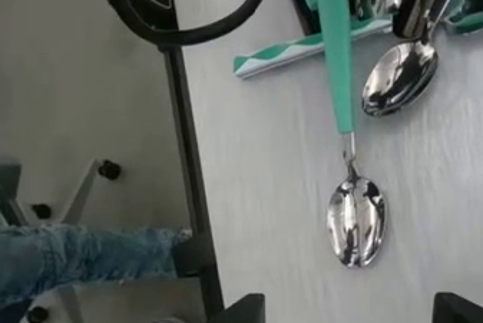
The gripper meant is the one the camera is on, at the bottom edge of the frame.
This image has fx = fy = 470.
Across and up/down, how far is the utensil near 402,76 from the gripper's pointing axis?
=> 1.9 inches to the right / 1.8 inches up.
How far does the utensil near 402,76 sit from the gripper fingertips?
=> Approximately 8.2 inches.
